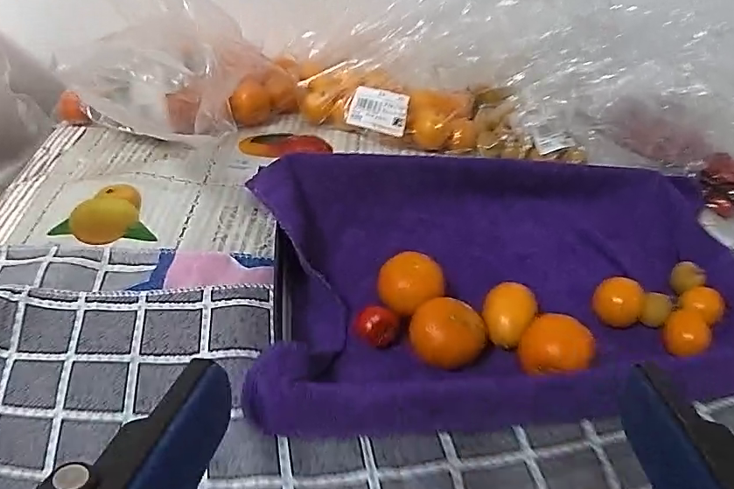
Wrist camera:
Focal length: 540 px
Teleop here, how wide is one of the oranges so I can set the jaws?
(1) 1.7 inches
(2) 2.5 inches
1
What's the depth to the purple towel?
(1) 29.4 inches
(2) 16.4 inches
2
